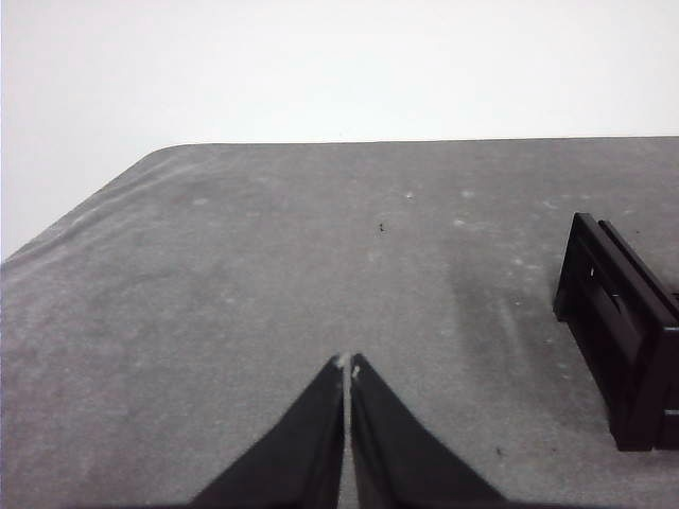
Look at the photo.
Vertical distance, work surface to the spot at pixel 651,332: 0.069 meters
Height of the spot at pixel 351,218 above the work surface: 0.000 meters
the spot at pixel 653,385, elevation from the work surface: 0.043 meters
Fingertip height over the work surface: 0.129 meters
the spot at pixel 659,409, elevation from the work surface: 0.027 meters
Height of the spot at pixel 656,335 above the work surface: 0.071 meters
